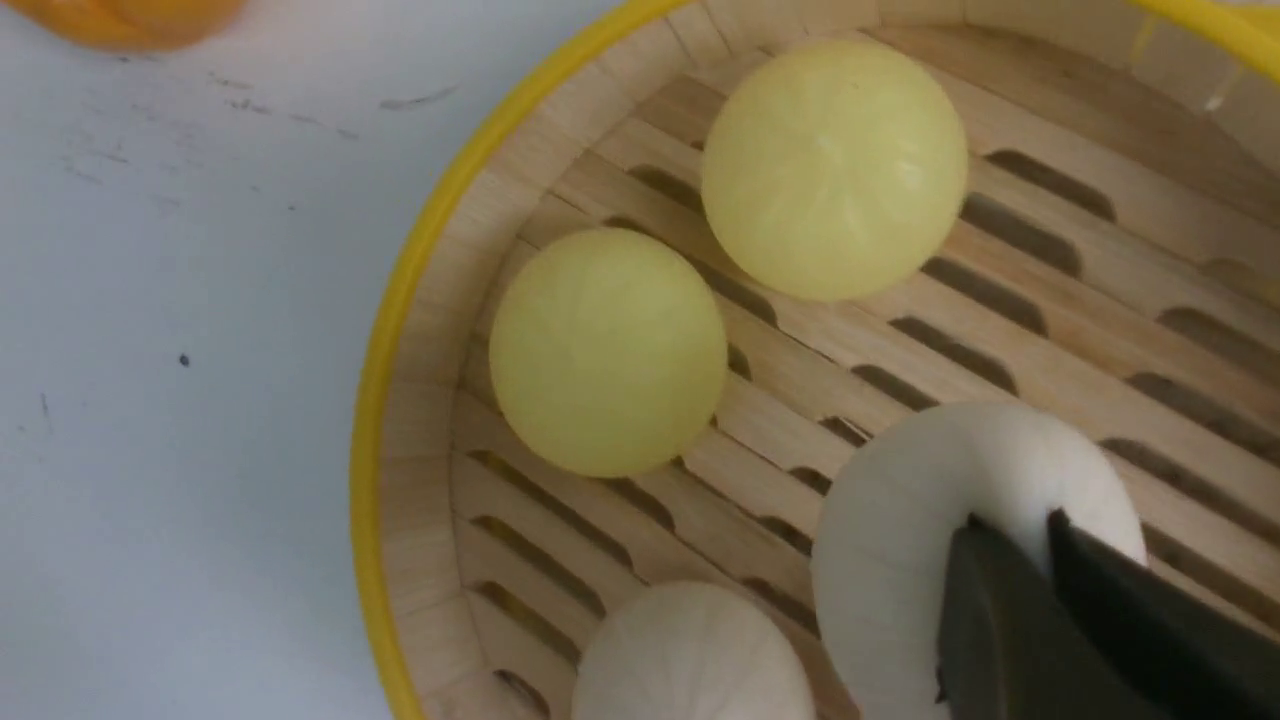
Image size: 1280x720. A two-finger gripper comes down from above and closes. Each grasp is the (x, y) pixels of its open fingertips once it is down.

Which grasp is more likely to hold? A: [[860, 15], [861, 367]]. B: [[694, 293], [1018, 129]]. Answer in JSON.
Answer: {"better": "A", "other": "blocked"}

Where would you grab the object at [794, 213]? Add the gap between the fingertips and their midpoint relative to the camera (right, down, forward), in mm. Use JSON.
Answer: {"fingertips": [[808, 10], [862, 380]], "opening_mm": 88, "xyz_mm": [40, -42, 208]}

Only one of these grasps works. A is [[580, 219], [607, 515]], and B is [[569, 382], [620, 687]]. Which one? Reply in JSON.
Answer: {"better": "A", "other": "finger_hits_object"}

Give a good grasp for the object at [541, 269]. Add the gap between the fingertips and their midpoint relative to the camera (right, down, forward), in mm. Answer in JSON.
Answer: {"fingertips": [[614, 213], [634, 513]], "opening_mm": 74, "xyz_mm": [-9, -4, 220]}

